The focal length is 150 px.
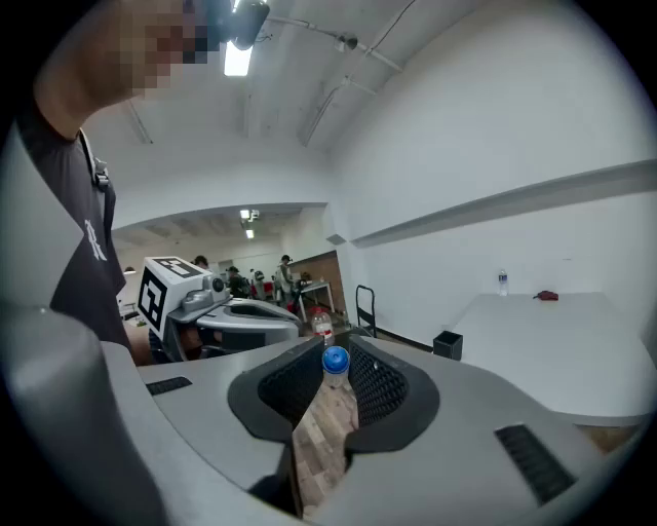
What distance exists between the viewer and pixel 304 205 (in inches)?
81.07

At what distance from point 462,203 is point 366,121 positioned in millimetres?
1316

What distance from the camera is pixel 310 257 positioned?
3.687m

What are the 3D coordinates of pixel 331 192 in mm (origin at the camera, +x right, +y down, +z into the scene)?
(5, -952, 2077)

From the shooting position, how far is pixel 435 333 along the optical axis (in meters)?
1.224

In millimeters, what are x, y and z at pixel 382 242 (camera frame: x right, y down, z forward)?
(582, -195, 1691)

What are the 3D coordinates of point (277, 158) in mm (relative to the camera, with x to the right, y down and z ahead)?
(-701, -1343, 1780)

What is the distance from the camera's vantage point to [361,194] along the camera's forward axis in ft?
5.430

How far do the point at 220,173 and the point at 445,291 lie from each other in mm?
2669

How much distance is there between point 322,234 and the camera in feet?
9.527

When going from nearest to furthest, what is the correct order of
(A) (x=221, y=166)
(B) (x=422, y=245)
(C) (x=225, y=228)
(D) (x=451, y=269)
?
1. (D) (x=451, y=269)
2. (B) (x=422, y=245)
3. (A) (x=221, y=166)
4. (C) (x=225, y=228)

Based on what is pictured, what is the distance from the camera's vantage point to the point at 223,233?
508.5 centimetres

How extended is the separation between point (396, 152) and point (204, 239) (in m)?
6.428

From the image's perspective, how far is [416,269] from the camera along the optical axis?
53.49 inches

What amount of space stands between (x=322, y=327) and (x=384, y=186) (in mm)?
1550

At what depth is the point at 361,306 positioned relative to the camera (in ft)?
6.909

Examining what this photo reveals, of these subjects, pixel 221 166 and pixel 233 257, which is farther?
pixel 233 257

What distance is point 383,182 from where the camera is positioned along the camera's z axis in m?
1.354

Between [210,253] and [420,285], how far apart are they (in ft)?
21.081

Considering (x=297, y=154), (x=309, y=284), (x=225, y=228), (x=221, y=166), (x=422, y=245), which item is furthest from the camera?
(x=225, y=228)

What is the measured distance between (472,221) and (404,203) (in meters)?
0.549

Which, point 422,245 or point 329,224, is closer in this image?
point 422,245

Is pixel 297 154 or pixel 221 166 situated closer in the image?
pixel 221 166
